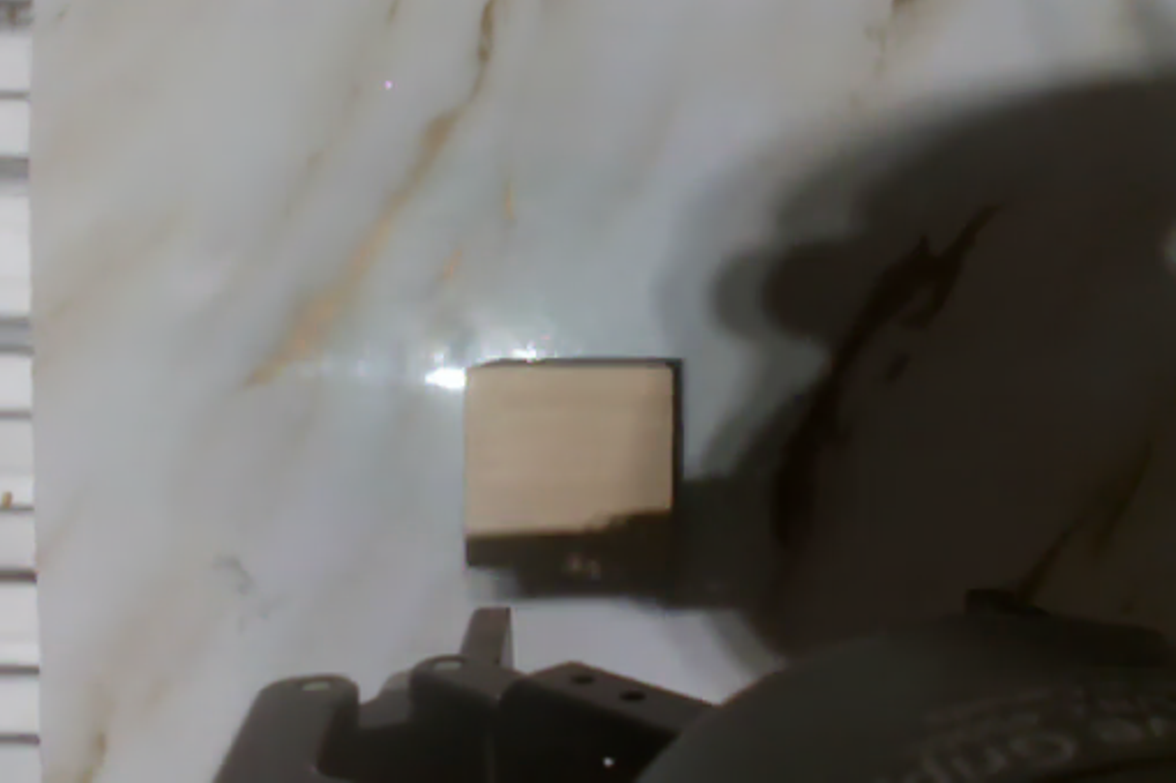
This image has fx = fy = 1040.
(1) i wonder if the small block is wider than 9 centimetres
Reply YES or NO.
Solution: NO
